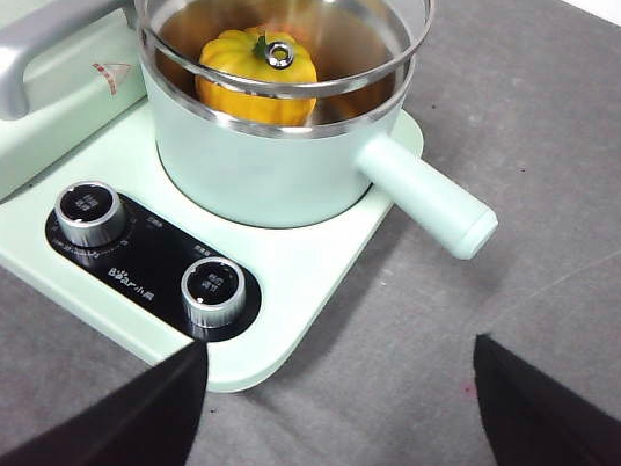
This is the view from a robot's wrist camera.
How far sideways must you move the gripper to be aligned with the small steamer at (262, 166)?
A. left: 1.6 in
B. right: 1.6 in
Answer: A. left: 1.6 in
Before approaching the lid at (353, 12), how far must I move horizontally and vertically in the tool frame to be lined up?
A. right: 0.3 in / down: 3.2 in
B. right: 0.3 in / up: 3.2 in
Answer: B. right: 0.3 in / up: 3.2 in
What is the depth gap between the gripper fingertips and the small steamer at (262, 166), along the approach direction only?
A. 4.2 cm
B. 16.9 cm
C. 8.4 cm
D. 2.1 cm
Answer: B. 16.9 cm
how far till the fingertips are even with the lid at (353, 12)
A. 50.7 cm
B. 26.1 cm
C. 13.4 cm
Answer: B. 26.1 cm
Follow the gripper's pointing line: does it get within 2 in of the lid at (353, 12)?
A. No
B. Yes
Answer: A. No
